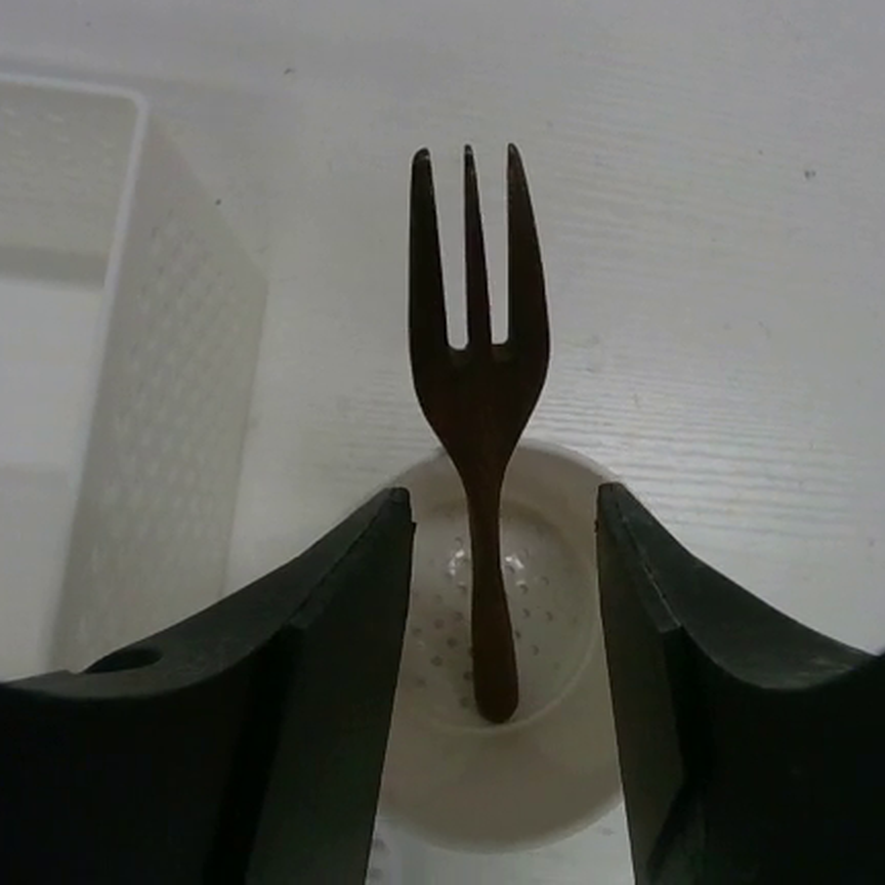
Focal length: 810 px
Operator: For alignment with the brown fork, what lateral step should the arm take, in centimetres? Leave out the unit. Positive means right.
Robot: -0.4
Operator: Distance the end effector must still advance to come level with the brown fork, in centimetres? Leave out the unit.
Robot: 1.1
